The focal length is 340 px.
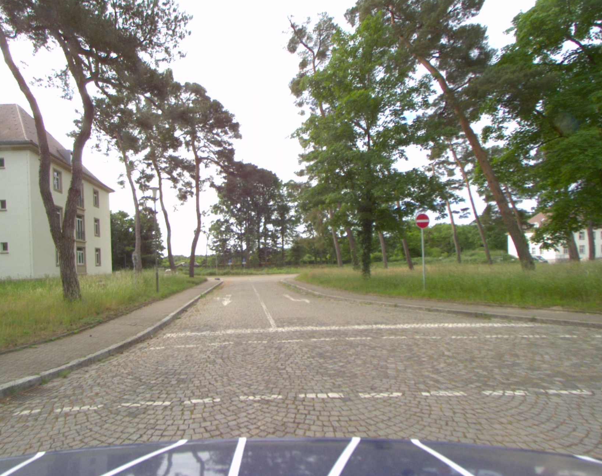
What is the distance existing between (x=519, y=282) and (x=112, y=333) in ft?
42.5

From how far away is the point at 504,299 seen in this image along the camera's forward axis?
1180cm

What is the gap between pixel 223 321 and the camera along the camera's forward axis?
9903 millimetres

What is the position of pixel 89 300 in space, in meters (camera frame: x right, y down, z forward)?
(-7.43, 2.13, 10.52)

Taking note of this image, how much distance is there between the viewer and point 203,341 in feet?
24.5

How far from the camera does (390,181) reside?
635 inches

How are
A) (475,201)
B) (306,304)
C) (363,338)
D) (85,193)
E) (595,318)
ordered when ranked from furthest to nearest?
(475,201) → (85,193) → (306,304) → (595,318) → (363,338)

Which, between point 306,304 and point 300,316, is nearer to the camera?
point 300,316

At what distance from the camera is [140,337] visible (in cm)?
749

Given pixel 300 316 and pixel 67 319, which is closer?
pixel 67 319

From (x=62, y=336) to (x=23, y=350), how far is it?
1159 millimetres

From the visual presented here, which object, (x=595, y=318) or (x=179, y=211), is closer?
(x=595, y=318)

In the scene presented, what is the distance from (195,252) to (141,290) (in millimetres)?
19361

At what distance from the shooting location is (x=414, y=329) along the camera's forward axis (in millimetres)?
9016

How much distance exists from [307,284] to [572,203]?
15.4 m

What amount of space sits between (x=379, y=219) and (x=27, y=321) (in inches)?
648

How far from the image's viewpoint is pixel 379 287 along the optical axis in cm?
1639

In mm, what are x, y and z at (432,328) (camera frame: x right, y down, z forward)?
(3292, 2383, 9284)

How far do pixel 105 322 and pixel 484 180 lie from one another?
71.3ft

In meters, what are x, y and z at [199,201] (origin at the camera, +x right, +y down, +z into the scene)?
(-10.26, -3.62, 32.47)

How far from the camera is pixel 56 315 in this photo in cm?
840

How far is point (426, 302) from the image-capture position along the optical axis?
13.4 m

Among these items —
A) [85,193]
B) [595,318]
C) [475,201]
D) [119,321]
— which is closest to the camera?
[119,321]
